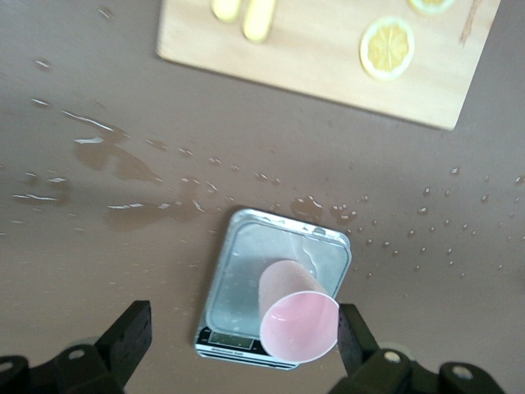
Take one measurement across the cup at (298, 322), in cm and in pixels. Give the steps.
Actual span ~ 9.5 cm
Edges: (298, 263), (298, 362)
Span in pixels = 362 - 263 = 99 px
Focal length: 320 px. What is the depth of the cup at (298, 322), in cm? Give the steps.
Distance = focal length * actual span / span in pixels = 320 * 9.5 / 99 = 30.7 cm
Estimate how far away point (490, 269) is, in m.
0.448
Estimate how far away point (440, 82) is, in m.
0.348
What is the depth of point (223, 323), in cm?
37.1
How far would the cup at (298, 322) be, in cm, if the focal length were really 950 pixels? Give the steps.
Distance = focal length * actual span / span in pixels = 950 * 9.5 / 99 = 91.2 cm
